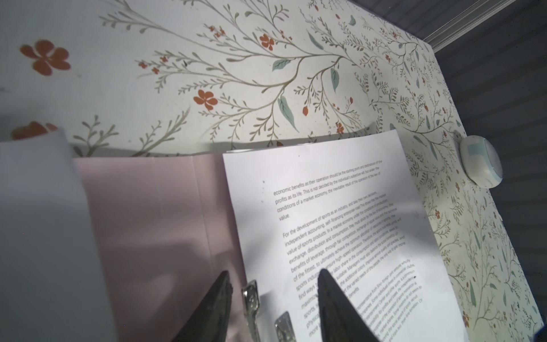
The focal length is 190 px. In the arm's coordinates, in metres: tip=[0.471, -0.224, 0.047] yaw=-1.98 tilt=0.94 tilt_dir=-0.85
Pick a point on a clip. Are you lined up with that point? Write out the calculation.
Clip: at (251, 295)
Going straight down, the gripper lands at: (252, 276)
Error right in the image ≈ 0.000 m
Error up in the image ≈ -0.009 m
Image right, in the arm's axes = (cos(yaw), sin(yaw)) = (cos(-1.98), sin(-1.98)) = (-0.398, -0.917)
Image up, in the arm's axes = (-sin(yaw), cos(yaw)) = (0.917, -0.398)
Move = error right × image right + error up × image up = 0.000 × (-0.398, -0.917) + (-0.009) × (0.917, -0.398) = (-0.008, 0.004) m
New position = tip + move = (0.471, -0.224) + (-0.008, 0.004) = (0.463, -0.220) m
Length of the move = √((-0.008)² + 0.004²) = 0.009 m
Lined up (within 0.02 m)? 0.009 < 0.02, so yes
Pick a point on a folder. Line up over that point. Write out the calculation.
Folder: at (148, 221)
Going straight down, the gripper lands at: (252, 276)
Error right in the image ≈ -0.057 m
Error up in the image ≈ 0.028 m
Image right, in the arm's axes = (cos(yaw), sin(yaw)) = (cos(-1.98), sin(-1.98)) = (-0.398, -0.917)
Image up, in the arm's axes = (-sin(yaw), cos(yaw)) = (0.917, -0.398)
Move = error right × image right + error up × image up = -0.057 × (-0.398, -0.917) + 0.028 × (0.917, -0.398) = (0.048, 0.041) m
New position = tip + move = (0.471, -0.224) + (0.048, 0.041) = (0.519, -0.183) m
Length of the move = √(0.048² + 0.041²) = 0.063 m
Already lined up (within 0.02 m)? 0.063 ≥ 0.02, so no
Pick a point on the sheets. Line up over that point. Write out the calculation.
Sheets: at (325, 183)
Going straight down, the gripper lands at: (252, 276)
Error right in the image ≈ 0.065 m
Error up in the image ≈ 0.063 m
Image right, in the arm's axes = (cos(yaw), sin(yaw)) = (cos(-1.98), sin(-1.98)) = (-0.398, -0.917)
Image up, in the arm's axes = (-sin(yaw), cos(yaw)) = (0.917, -0.398)
Move = error right × image right + error up × image up = 0.065 × (-0.398, -0.917) + 0.063 × (0.917, -0.398) = (0.032, -0.085) m
New position = tip + move = (0.471, -0.224) + (0.032, -0.085) = (0.503, -0.309) m
Length of the move = √(0.032² + (-0.085)²) = 0.091 m
Already lined up (within 0.02 m)? 0.091 ≥ 0.02, so no
